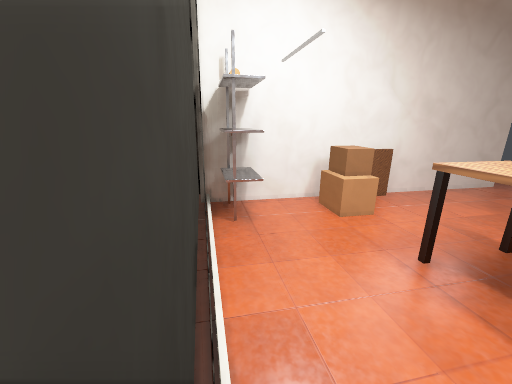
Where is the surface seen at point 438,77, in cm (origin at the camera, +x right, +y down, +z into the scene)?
(263.5, -165.3, 355.3)

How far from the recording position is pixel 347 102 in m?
3.367

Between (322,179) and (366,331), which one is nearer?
(366,331)

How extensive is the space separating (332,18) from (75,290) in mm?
3778

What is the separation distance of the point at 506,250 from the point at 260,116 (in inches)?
108.71

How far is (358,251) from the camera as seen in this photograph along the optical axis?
2.099 m

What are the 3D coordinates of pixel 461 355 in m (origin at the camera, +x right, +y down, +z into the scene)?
(0.973, 0.774, 1.165)

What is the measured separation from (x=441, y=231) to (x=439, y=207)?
3.088 ft

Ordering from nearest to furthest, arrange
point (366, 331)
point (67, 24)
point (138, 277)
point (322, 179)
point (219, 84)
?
point (67, 24), point (138, 277), point (366, 331), point (219, 84), point (322, 179)

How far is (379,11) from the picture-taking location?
3.131 metres

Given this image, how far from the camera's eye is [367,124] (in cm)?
351.7

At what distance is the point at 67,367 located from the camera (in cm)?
13.9

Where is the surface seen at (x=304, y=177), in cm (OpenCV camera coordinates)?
(69.6, -20.8, 353.4)

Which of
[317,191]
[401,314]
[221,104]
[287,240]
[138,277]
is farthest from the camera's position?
[317,191]

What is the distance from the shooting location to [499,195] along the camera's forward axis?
381.7cm

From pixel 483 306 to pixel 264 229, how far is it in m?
1.671

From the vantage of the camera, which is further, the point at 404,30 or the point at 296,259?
the point at 404,30

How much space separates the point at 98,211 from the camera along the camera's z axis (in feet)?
0.618

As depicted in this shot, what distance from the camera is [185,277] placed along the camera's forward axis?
2.879 ft

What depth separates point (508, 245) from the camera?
2.078m

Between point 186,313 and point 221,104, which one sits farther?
point 221,104

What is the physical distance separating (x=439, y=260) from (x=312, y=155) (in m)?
1.954

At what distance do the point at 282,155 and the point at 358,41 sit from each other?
1.744m
